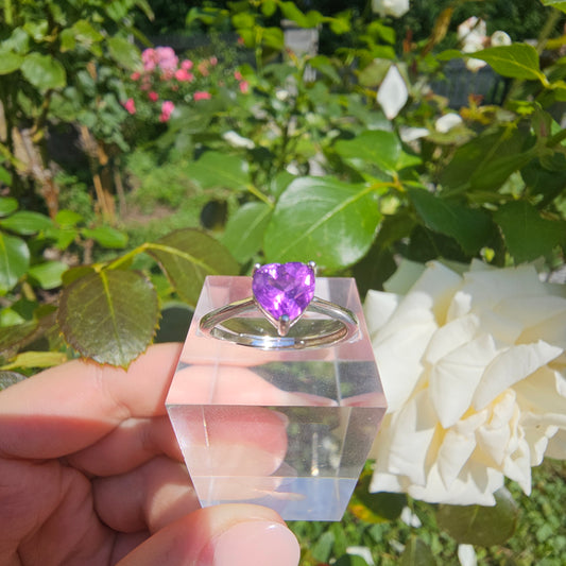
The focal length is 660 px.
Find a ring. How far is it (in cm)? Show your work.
Location: (281, 312)
Endpoints: (201, 319), (350, 311)
Apparent size = sqrt((350 - 201)^2 + (319 - 311)^2) = 149 px
Real size: about 2.0 cm
Distance from the camera = focal length * real size / apparent size = 660 * 2.0 / 149 = 8.9 cm
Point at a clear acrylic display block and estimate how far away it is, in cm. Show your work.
Location: (276, 412)
Endpoints: (200, 297), (344, 510)
Apparent size = sqrt((344 - 200)^2 + (510 - 297)^2) = 257 px
Real size: about 3.2 cm
Distance from the camera = focal length * real size / apparent size = 660 * 3.2 / 257 = 8.2 cm
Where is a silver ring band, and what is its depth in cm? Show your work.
Location: (267, 333)
Endpoints: (200, 325), (357, 327)
Apparent size = sqrt((357 - 200)^2 + (327 - 325)^2) = 157 px
Real size: about 2.1 cm
Distance from the camera = focal length * real size / apparent size = 660 * 2.1 / 157 = 8.8 cm
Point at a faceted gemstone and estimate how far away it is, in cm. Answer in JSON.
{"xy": [284, 289], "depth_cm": 8.3}
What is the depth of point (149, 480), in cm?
10.5
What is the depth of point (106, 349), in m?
0.083
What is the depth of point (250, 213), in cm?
11.3
